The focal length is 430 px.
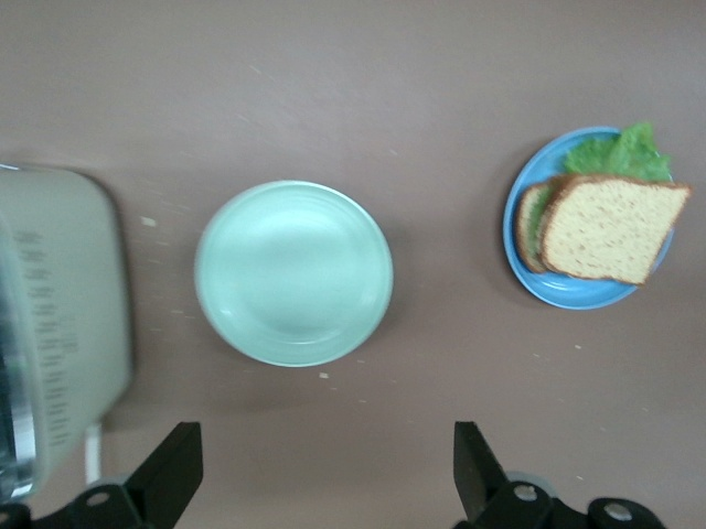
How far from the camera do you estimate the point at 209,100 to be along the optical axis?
42.2 centimetres

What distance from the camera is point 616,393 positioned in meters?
0.550

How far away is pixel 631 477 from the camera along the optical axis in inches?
22.93

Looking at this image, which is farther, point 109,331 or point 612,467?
point 612,467

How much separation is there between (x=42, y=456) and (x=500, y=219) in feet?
1.542

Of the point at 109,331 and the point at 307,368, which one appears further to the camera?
the point at 307,368

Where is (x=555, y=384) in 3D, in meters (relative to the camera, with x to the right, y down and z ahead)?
(0.251, 0.145, 0.537)

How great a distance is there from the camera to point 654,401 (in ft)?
1.832

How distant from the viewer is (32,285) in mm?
292

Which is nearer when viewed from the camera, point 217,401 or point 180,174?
point 180,174

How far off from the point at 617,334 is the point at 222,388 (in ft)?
1.596

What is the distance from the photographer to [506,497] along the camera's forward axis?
10.3 cm

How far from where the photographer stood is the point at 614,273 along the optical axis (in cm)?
46.0

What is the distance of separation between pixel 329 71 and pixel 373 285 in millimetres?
226

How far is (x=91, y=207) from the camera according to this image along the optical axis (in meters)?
0.380

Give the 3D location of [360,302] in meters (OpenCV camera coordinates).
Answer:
(0.004, 0.037, 0.474)

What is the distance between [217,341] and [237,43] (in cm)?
31.1
